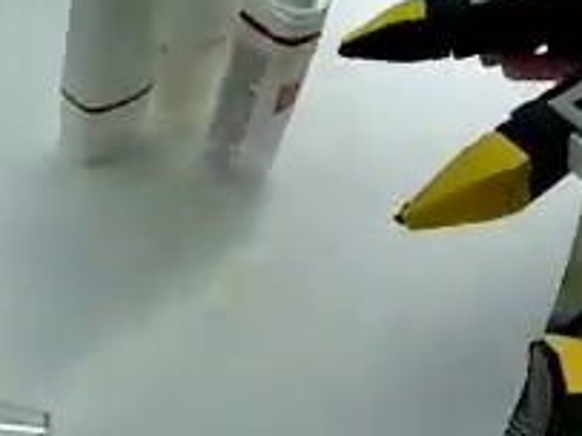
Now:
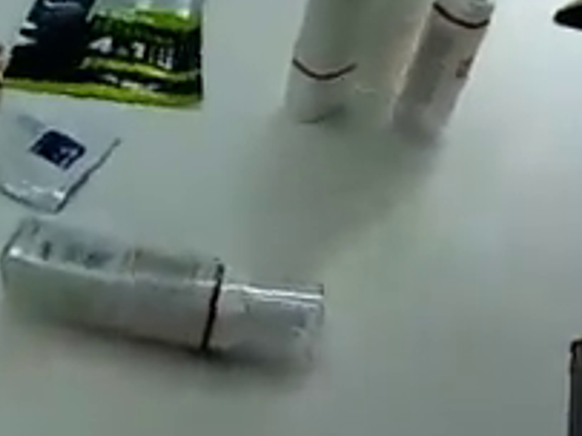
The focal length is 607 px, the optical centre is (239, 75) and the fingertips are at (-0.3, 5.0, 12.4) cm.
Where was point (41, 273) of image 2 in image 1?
out of view
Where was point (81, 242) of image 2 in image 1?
out of view
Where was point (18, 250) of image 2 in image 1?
out of view
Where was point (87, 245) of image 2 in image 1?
out of view
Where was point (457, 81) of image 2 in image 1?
[277, 114]
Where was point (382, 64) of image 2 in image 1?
[183, 91]
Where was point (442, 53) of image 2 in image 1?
[256, 77]
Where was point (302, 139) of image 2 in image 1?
[79, 188]
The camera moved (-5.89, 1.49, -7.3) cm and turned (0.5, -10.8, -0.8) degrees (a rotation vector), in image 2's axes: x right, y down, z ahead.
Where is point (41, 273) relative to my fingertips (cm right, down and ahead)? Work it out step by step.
Same point in image 1: out of view, so can't triangulate
Depth by eye ~ 20.9 cm
Right of the camera ~ -7.4 cm
Down from the camera ~ 7.4 cm
Offset = (right, down, depth) - fingertips = (-7.4, 7.4, 20.9) - (-0.3, 5.0, 12.4) = (-7.1, 2.4, 8.5) cm
Between the fingers? no
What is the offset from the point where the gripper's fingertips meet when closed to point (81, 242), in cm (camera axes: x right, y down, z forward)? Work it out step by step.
Same point in image 1: out of view, so can't triangulate
Depth by eye ~ 22.0 cm
Right of the camera ~ -6.0 cm
Down from the camera ~ 6.3 cm
Offset = (right, down, depth) - fingertips = (-6.0, 6.3, 22.0) - (-0.3, 5.0, 12.4) = (-5.7, 1.3, 9.6) cm
Between the fingers? no
